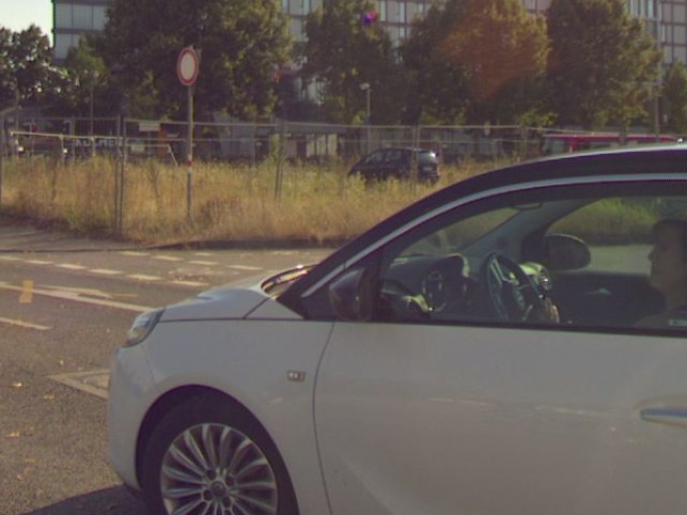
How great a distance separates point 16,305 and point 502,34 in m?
56.7

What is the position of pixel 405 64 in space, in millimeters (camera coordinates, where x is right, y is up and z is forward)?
(3781, 11484, 66177)

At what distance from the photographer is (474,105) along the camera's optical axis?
64.5m

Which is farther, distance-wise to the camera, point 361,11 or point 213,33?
point 361,11

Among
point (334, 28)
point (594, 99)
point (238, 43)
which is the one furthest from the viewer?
point (594, 99)

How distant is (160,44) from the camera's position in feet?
159

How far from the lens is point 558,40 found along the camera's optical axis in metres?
71.4

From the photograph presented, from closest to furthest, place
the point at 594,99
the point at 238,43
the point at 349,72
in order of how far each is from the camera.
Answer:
the point at 238,43
the point at 349,72
the point at 594,99

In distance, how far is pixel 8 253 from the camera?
16.0 metres

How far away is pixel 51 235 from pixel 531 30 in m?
51.4

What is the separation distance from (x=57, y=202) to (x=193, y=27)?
33331 mm

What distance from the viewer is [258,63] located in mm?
51922

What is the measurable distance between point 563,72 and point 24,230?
185ft

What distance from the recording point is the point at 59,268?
14.3 m

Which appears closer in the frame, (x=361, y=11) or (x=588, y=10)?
(x=361, y=11)

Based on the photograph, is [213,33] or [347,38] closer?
[213,33]

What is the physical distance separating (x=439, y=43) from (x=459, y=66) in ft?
6.35

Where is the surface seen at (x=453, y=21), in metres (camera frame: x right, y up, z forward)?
(6.57, 13.75, 65.04)

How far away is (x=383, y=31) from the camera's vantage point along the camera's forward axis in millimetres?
59523

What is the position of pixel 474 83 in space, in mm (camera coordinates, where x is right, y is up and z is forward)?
(7613, 9890, 63820)

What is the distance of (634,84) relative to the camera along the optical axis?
7363 centimetres

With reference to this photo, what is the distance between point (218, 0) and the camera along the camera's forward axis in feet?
165

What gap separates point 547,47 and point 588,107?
8.43 meters
